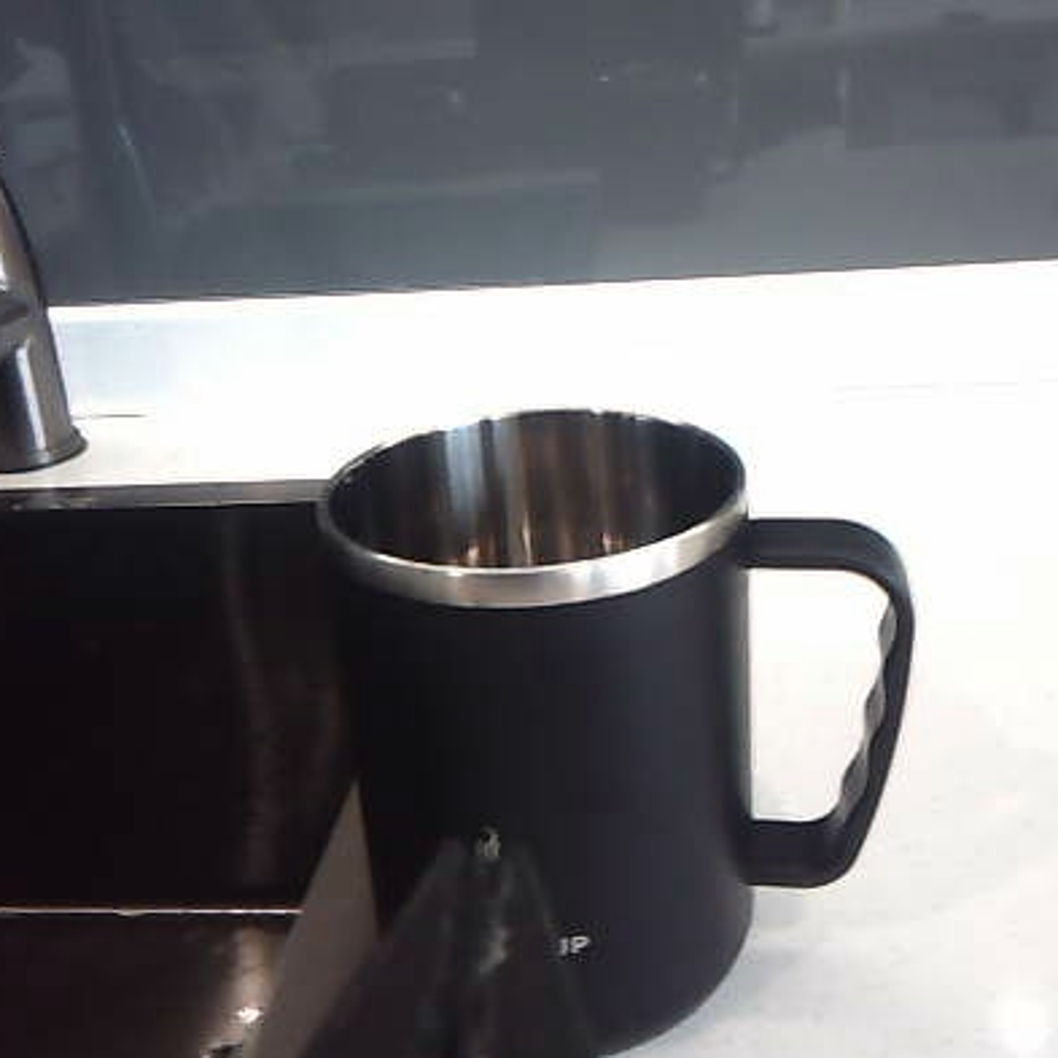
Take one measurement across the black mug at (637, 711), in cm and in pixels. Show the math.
True size ≈ 12.4 cm
Endpoints: (594, 414), (681, 1016)
Size in pixels = √((681 - 594)² + (1016 - 414)²) = 608 px
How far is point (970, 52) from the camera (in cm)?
57.5
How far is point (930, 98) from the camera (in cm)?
58.3
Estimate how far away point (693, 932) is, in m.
0.242
